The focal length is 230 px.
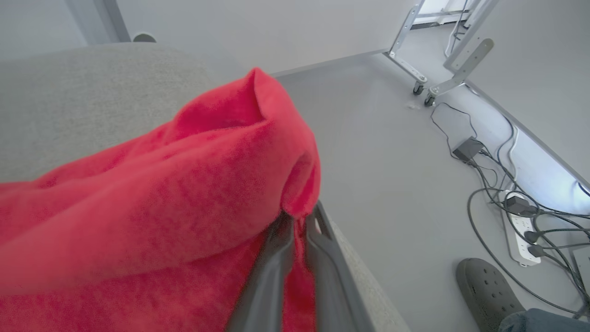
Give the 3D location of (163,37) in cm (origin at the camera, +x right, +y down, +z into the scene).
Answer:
(-25.4, -24.9, 43.5)

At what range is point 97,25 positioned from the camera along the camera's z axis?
35.0 centimetres

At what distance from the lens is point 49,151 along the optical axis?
0.183 m

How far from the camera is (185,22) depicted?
0.439m

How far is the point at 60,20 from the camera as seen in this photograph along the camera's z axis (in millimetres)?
313

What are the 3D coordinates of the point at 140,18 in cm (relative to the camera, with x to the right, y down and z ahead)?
(-27.0, -25.9, 38.9)

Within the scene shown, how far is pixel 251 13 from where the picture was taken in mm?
502

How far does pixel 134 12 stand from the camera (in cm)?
37.7

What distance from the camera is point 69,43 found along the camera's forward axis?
339 millimetres

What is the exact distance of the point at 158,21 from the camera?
16.12 inches

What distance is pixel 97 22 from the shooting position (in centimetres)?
34.8
